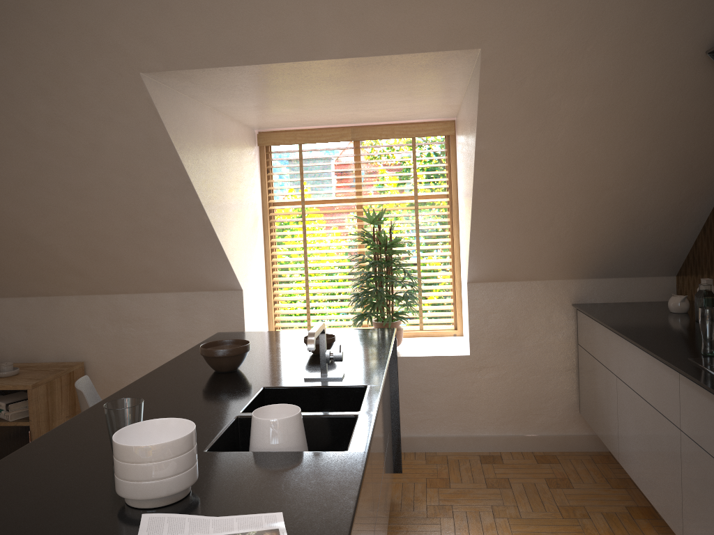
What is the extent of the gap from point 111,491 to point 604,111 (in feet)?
7.96

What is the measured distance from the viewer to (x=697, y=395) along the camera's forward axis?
214cm

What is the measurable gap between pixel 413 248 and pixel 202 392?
249 cm

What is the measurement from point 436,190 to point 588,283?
4.23 feet

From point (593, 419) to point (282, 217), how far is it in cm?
254

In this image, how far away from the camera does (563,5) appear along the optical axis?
7.70 feet

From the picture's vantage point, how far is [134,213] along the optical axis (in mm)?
3445

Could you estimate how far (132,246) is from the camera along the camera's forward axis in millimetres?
3701

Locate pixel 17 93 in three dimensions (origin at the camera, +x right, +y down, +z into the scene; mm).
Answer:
(-1527, -665, 2781)

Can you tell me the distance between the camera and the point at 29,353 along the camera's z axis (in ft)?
13.9

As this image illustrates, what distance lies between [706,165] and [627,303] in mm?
1055

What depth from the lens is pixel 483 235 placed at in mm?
3505

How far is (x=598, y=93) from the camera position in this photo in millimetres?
2677

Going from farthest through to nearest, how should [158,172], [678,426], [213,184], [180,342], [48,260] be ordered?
1. [180,342]
2. [48,260]
3. [213,184]
4. [158,172]
5. [678,426]

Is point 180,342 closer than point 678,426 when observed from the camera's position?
No

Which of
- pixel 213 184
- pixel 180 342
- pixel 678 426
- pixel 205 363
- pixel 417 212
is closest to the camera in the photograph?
pixel 678 426

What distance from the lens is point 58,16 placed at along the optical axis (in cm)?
246

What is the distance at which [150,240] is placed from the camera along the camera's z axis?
144 inches

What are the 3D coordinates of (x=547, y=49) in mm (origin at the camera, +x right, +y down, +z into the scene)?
(773, -780, 2506)

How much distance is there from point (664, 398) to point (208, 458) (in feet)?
5.92

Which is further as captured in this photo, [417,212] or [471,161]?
[417,212]

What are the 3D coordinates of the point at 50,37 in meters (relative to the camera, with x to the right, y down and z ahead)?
(-1.26, -0.84, 2.54)

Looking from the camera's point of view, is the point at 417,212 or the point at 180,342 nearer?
the point at 180,342
